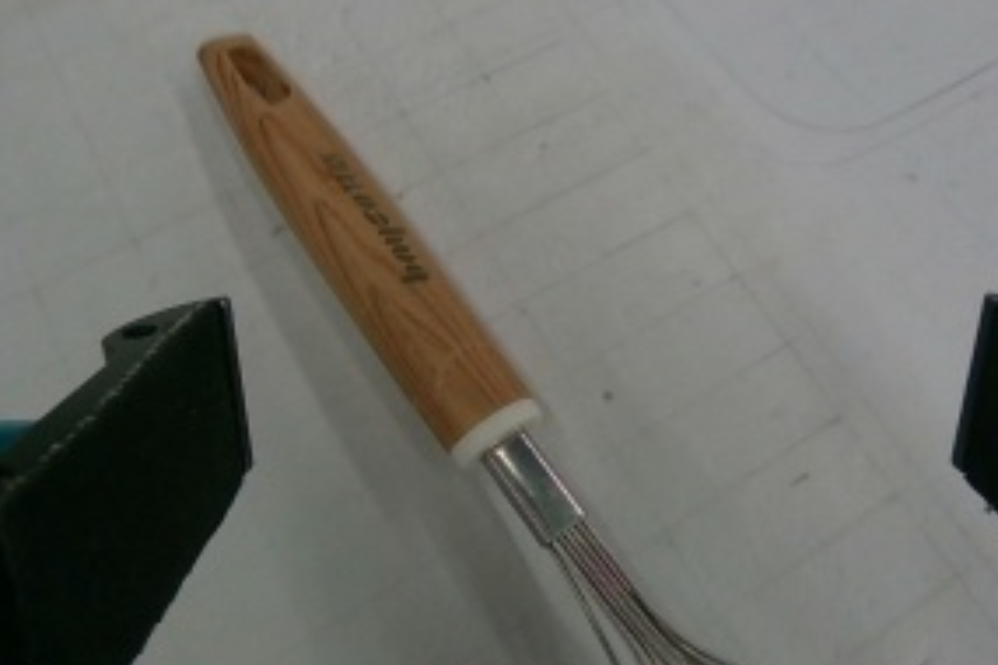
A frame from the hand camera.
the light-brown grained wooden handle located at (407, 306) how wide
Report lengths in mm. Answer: 19
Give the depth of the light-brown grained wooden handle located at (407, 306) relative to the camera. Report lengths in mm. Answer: 148
